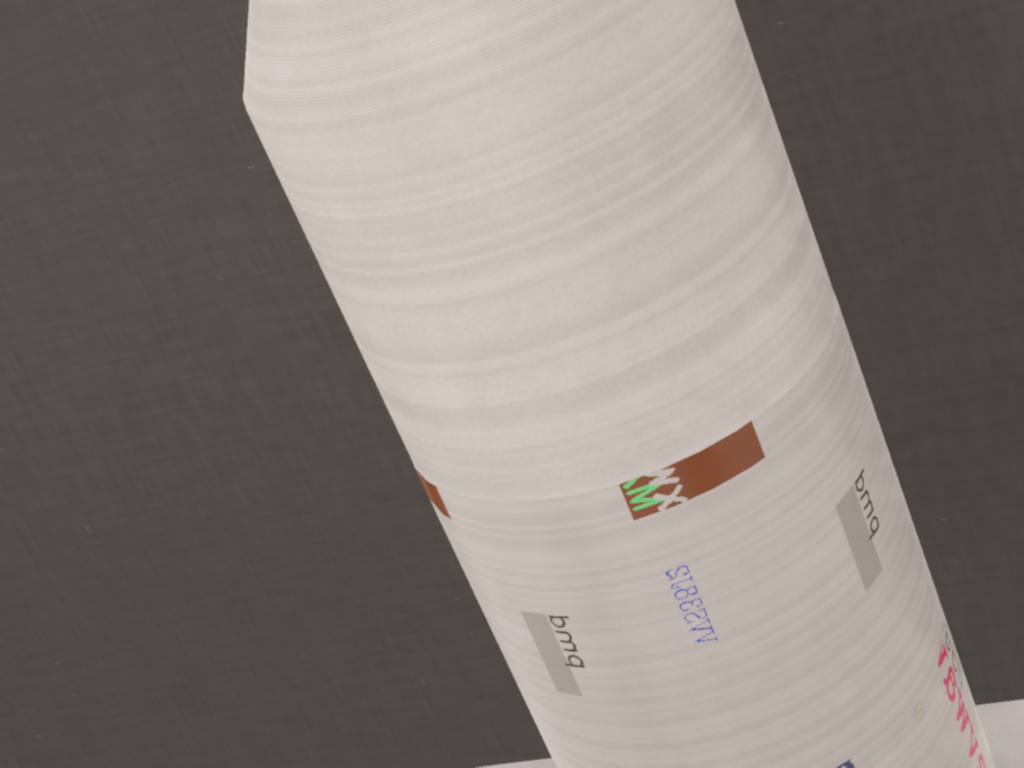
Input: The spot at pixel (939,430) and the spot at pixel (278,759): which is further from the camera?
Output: The spot at pixel (278,759).
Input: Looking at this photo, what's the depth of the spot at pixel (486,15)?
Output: 12.1 inches.
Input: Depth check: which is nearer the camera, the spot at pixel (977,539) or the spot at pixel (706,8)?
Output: The spot at pixel (706,8).
